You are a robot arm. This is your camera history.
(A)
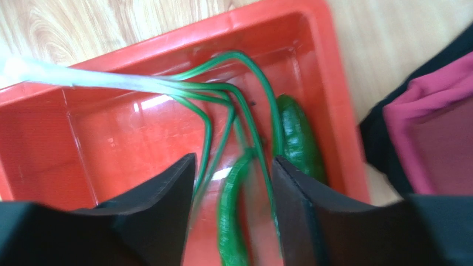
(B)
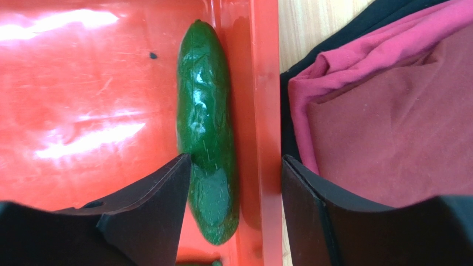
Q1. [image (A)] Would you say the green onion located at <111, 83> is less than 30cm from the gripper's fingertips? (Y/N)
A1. Y

